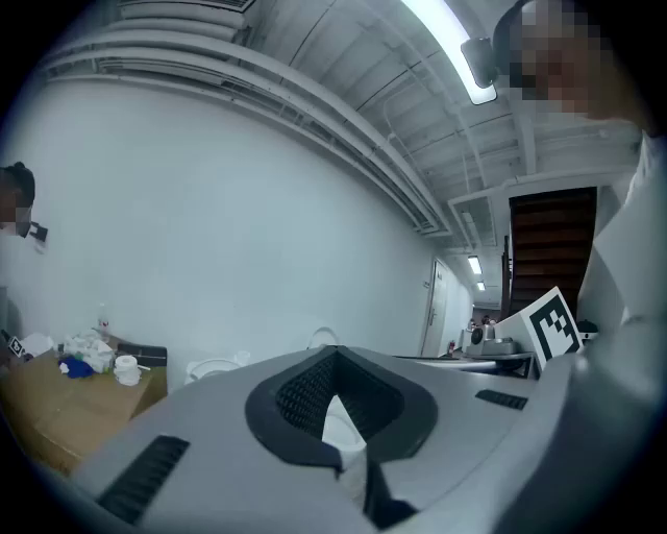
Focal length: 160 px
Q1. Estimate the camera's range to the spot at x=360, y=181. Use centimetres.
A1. 165.2

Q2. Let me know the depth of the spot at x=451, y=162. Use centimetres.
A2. 131.5

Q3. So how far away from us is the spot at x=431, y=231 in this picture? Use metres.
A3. 2.160

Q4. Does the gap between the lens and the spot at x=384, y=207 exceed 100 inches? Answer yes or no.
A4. No

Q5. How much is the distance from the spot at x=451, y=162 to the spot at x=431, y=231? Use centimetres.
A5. 106.2

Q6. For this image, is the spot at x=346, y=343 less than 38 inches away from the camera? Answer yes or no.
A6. No

